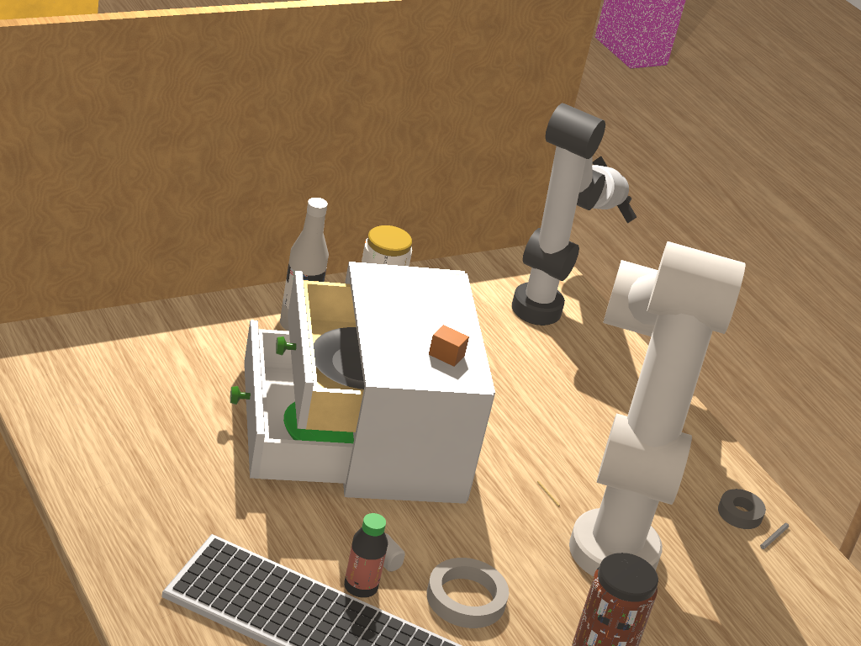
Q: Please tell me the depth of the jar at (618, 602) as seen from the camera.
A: 7.1 ft
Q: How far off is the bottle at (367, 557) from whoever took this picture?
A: 7.3 ft
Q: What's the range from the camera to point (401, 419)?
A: 7.7 ft
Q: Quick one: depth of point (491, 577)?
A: 7.6 ft
